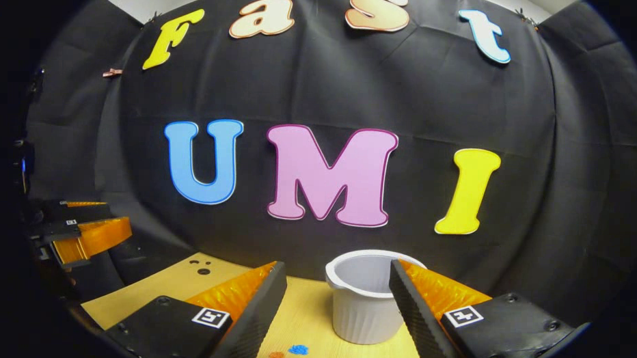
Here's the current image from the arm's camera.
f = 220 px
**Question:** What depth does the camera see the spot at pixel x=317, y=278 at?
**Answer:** 58.6 centimeters

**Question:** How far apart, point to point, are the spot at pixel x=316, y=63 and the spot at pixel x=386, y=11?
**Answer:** 25.5 centimeters

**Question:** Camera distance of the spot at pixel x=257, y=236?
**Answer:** 58.2 centimeters

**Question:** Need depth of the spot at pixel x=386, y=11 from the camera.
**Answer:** 37.6 centimeters

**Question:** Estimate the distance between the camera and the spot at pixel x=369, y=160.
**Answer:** 47.6 centimeters

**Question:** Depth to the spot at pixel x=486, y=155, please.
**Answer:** 42.1 centimeters

